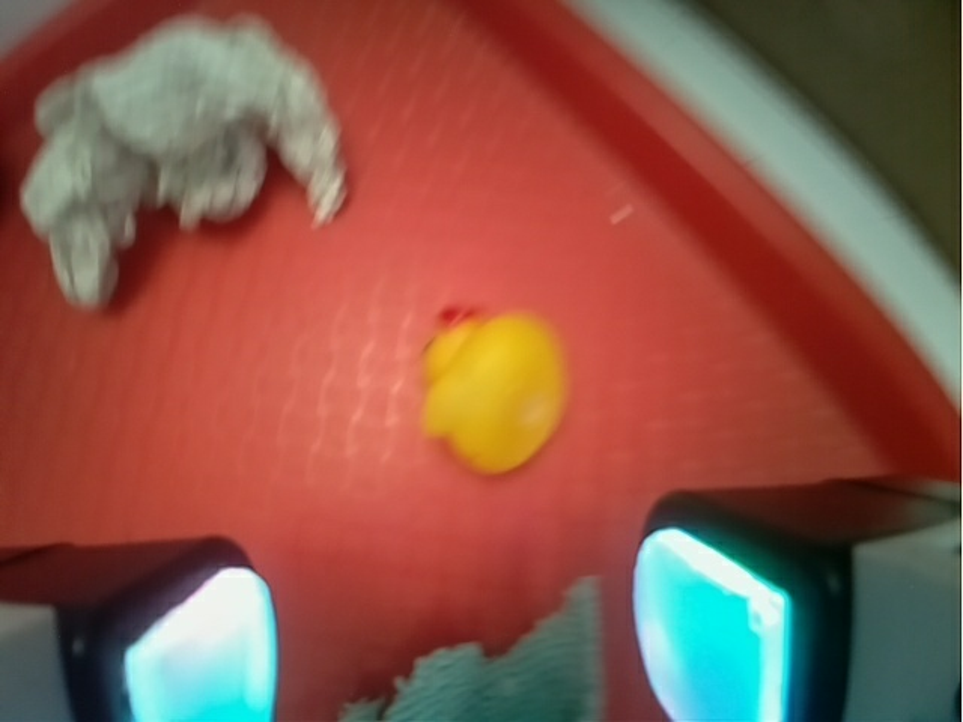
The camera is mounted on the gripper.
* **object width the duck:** 3.0cm.
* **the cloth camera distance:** 10.2cm.
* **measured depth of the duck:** 9.5cm.
